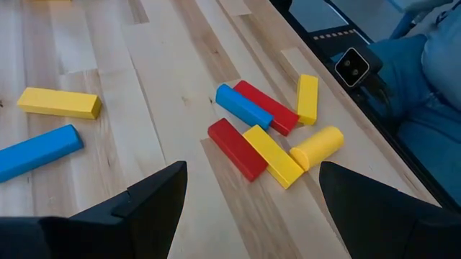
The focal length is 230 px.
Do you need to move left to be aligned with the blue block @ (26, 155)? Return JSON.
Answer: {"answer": true}
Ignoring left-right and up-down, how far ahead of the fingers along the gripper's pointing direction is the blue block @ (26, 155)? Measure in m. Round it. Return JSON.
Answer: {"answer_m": 0.10}
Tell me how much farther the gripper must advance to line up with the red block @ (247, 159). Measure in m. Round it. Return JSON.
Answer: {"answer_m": 0.13}
